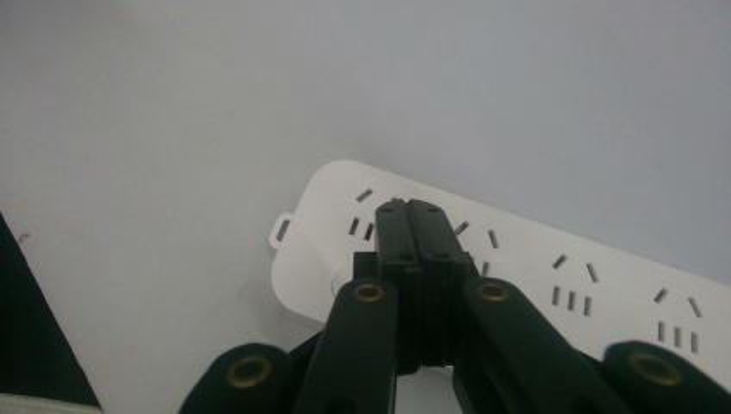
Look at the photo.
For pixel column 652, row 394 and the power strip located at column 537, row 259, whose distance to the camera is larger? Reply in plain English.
The power strip located at column 537, row 259, I'd say.
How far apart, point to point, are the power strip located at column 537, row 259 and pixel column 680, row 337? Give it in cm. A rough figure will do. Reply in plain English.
~6cm
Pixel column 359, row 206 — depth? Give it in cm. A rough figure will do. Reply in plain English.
Approximately 15cm.
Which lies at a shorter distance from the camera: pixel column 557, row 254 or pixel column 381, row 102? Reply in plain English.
That's pixel column 557, row 254.
